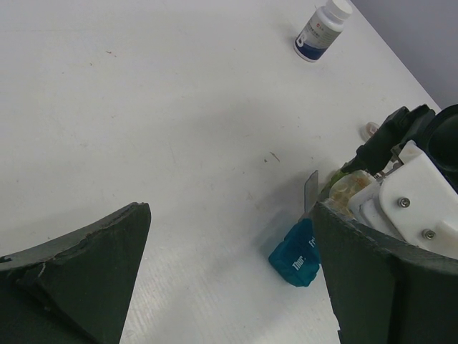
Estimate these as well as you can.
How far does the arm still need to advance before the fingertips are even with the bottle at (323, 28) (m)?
approx. 0.350 m
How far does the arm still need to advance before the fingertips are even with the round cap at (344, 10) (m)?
approx. 0.353 m
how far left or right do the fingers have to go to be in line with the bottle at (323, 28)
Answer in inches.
5.3 in right
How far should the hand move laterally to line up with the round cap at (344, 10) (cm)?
16.0 cm right
